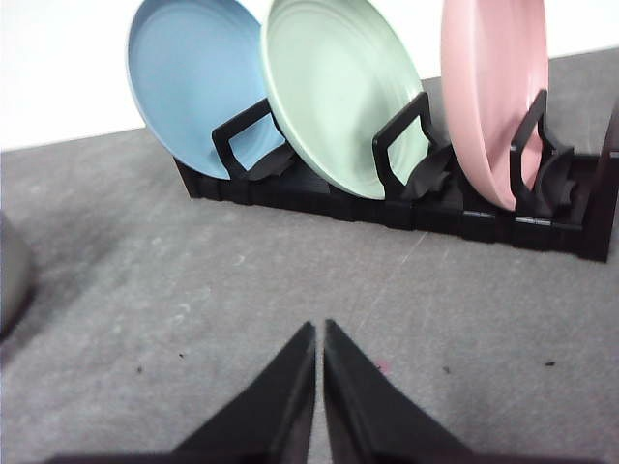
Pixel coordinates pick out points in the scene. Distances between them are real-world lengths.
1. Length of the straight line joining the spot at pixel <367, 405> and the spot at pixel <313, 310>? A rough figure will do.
23 cm
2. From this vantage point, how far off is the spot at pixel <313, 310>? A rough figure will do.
31 cm
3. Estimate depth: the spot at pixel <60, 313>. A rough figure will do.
37 cm
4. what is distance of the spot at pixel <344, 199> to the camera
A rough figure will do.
38 cm
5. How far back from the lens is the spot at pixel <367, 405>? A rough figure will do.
8 cm
